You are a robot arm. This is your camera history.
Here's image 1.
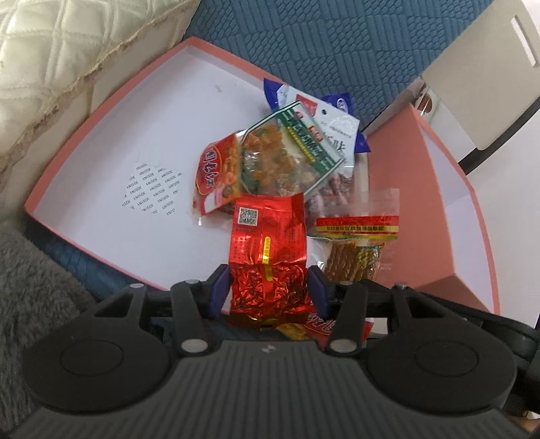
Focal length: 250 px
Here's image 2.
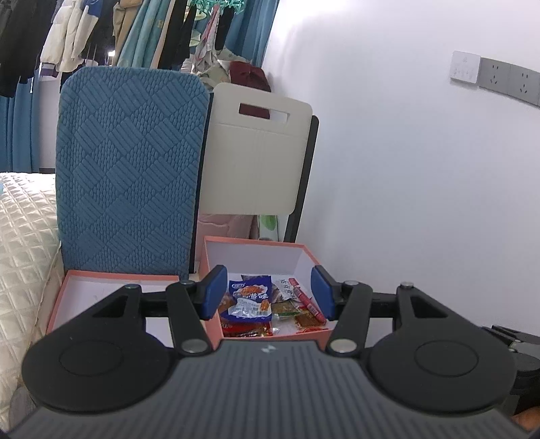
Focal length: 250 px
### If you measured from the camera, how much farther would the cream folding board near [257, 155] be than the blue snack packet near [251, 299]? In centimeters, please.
15.2

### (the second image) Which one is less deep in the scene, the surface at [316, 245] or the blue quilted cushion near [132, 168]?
blue quilted cushion near [132, 168]

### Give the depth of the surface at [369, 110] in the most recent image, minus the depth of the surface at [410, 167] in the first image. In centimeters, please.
43.1

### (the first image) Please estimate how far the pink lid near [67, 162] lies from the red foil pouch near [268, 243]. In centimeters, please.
19.5

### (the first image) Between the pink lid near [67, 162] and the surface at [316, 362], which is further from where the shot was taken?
pink lid near [67, 162]

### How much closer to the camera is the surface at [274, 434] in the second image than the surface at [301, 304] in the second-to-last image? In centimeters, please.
11.6

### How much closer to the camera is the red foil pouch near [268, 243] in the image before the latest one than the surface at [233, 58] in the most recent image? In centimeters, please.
135.0

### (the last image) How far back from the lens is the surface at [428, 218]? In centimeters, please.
55.4

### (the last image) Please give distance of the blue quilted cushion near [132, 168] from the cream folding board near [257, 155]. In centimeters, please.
34.2

